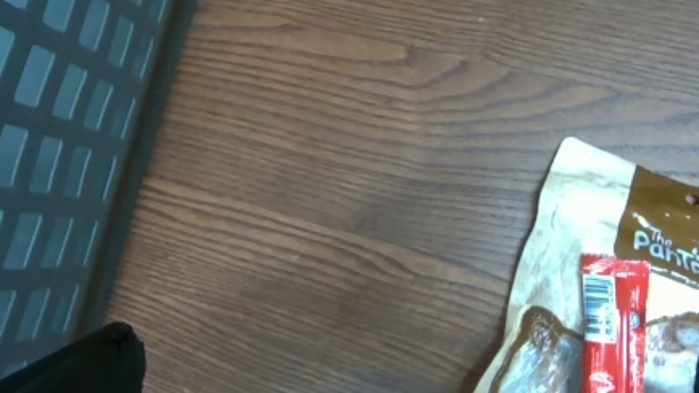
Q: Measure the straight-line distance from the spot at pixel (314, 95) to the spot at pixel (355, 388). [inches]
A: About 7.1 inches
Q: Between the spot at pixel (519, 165) and the spot at pixel (160, 86), which is nearer the lens?
A: The spot at pixel (519, 165)
Q: Find the depth of the spot at pixel (314, 95). [inches]
A: About 13.4 inches
